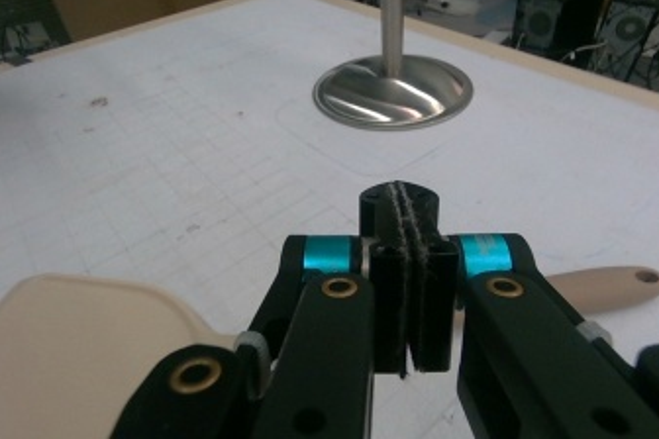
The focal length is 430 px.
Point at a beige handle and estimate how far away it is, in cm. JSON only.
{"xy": [601, 289], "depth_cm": 20.2}
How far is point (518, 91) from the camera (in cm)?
38.0
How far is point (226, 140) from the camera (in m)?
0.353
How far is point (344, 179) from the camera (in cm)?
30.3
